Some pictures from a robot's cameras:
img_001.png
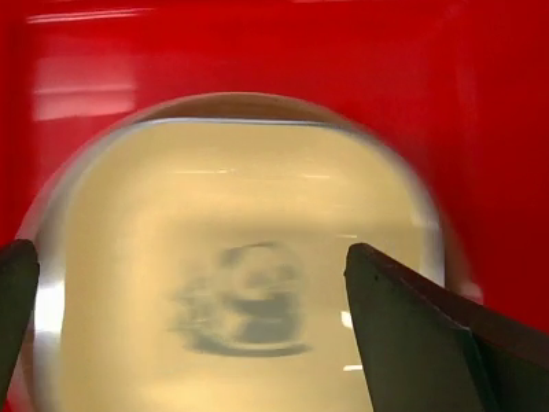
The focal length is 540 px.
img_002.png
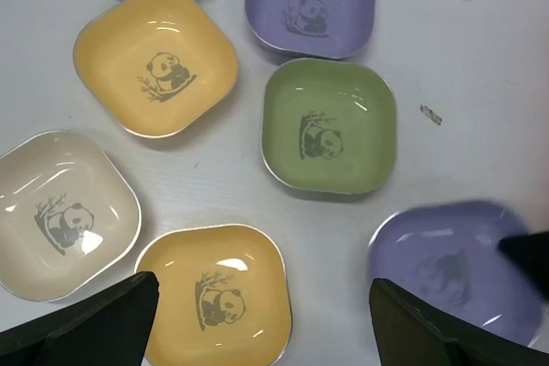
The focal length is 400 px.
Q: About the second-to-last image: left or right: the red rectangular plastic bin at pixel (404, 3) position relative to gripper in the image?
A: Right.
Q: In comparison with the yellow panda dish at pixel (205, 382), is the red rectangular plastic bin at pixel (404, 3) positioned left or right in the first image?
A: Right.
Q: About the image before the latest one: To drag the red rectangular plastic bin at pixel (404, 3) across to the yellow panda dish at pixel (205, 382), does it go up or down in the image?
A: Down.
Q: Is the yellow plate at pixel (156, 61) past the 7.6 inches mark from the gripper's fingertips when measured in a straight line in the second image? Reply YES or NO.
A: YES.
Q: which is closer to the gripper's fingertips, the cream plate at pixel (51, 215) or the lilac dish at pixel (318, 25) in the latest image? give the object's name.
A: The cream plate.
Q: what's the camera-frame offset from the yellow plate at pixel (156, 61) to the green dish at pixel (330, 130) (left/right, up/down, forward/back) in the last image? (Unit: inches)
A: Right by 7.5 inches / down by 2.9 inches / forward by 0.6 inches.
